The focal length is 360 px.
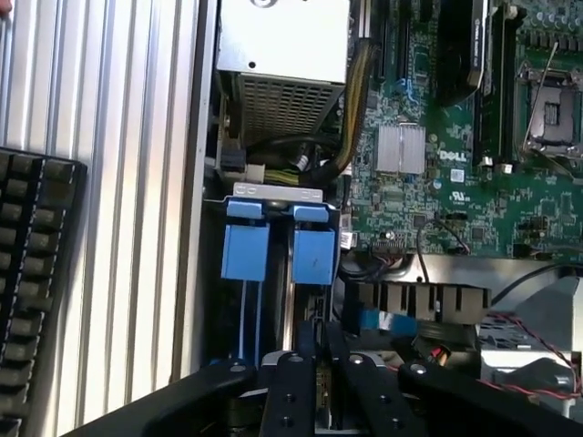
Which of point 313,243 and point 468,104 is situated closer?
point 313,243

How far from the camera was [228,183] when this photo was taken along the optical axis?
0.208 meters

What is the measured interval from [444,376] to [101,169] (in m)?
0.322

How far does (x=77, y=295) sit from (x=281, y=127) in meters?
0.234

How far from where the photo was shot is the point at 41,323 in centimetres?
28.8

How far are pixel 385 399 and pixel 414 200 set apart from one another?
265mm

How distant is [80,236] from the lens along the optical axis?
31.6 centimetres

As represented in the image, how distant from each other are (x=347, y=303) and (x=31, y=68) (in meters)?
0.343

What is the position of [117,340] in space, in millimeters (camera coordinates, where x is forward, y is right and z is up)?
(321, -156, -107)

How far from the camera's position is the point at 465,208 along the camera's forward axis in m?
0.335

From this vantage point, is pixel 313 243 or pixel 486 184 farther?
pixel 486 184

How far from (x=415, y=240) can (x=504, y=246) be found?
0.090m

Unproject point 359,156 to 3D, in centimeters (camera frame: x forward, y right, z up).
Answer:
(32.6, 6.2, 6.0)

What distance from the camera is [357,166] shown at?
0.325 meters

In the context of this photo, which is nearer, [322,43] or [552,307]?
[322,43]

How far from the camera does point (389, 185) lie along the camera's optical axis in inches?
12.90

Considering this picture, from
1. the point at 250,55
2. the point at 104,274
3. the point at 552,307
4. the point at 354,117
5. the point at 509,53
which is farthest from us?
the point at 509,53

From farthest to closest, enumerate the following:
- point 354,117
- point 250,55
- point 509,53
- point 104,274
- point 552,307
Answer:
point 509,53 → point 104,274 → point 552,307 → point 354,117 → point 250,55

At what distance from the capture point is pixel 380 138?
0.316m

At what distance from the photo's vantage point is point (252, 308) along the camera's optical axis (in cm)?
20.8

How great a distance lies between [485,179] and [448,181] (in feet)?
0.122

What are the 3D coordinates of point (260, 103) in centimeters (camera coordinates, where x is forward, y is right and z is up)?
(20.4, -1.7, 6.8)

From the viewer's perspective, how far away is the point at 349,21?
6.90 inches
